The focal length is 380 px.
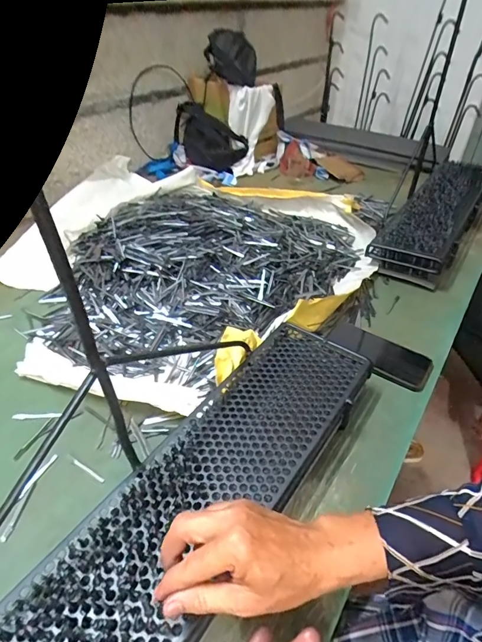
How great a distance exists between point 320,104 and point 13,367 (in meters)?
2.240

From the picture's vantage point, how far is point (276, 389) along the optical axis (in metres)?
0.489

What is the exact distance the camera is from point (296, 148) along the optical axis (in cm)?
135.2

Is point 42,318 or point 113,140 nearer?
point 42,318

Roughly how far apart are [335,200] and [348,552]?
88.1 cm

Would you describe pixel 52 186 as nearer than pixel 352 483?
No

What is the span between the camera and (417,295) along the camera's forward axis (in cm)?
77.8

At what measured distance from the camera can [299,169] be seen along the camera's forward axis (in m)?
1.298

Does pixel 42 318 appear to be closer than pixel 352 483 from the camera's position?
No

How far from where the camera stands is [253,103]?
1211 mm

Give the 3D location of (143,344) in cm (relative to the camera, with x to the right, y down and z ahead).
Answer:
(-16.3, 3.9, 63.1)

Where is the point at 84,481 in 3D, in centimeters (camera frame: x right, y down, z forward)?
(-19.4, 19.9, 46.9)

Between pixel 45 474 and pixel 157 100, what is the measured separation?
4.059 ft

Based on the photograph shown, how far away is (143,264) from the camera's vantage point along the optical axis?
2.521 feet

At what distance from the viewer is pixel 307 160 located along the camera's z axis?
1327mm

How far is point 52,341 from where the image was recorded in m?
0.649

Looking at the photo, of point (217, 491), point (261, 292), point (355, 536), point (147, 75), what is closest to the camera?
point (355, 536)

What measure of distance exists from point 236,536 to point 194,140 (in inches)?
52.63

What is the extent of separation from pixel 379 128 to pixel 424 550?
2.662 m

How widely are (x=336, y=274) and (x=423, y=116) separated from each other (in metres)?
1.785

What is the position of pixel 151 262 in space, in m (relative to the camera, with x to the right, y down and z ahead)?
(-0.182, -0.119, 0.771)

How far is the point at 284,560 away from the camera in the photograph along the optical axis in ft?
0.896

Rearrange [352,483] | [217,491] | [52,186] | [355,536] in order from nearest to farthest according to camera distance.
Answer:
1. [355,536]
2. [217,491]
3. [352,483]
4. [52,186]
